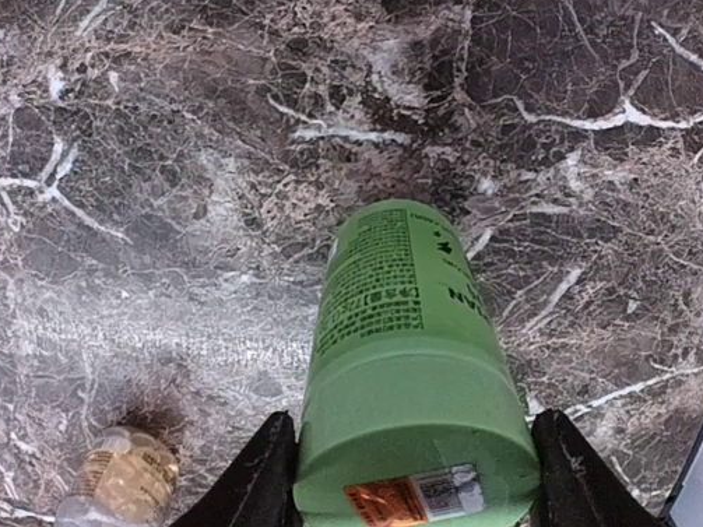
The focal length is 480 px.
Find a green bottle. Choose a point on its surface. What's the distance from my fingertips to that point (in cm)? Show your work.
Where the fingertips would meet: pixel (416, 436), depth ≈ 9.4 cm
Green bottle: pixel (417, 436), depth ≈ 7.2 cm
Ahead = object depth - fingertip depth = 7.2 - 9.4 = -2.2 cm
Right of the fingertips ≈ 0.0 cm
Down from the fingertips ≈ -1.2 cm
Straight-line distance = √(ahead² + right² + down²) = √((-2.2)² + 0.0² + (-1.2)²) = 2.5 cm
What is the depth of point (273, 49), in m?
0.180
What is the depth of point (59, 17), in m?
0.158
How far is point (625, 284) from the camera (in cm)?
23.3
